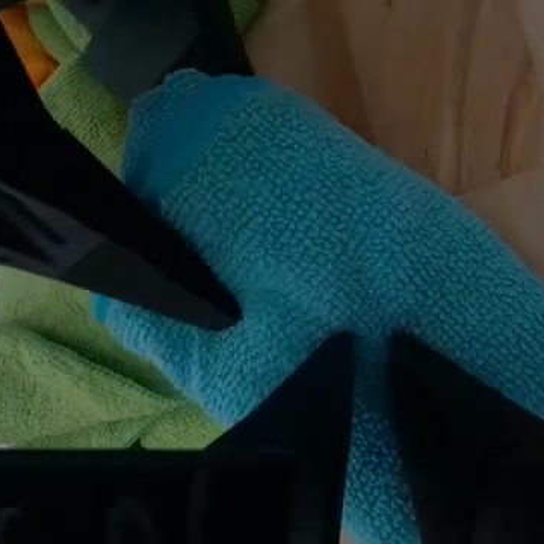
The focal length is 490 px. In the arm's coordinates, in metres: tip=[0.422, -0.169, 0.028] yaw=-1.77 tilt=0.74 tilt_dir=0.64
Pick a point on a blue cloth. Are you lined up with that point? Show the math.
Blue cloth: at (346, 250)
Spot straight below the gripper: (380, 361)
Offset right in the picture ≈ 0.000 m
Offset up in the picture ≈ 0.024 m
Picture right, in the arm's axes = (cos(yaw), sin(yaw)) = (cos(-1.77), sin(-1.77)) = (-0.198, -0.980)
Picture up, in the arm's axes = (-sin(yaw), cos(yaw)) = (0.980, -0.198)
Move = offset right × picture right + offset up × picture up = 0.000 × (-0.198, -0.980) + 0.024 × (0.980, -0.198) = (0.024, -0.005) m
New position = tip + move = (0.422, -0.169) + (0.024, -0.005) = (0.446, -0.174) m
Distance to move = √(0.024² + (-0.005)²) = 0.025 m
Lined up (within 0.02 m)? 0.025 ≥ 0.02, so no
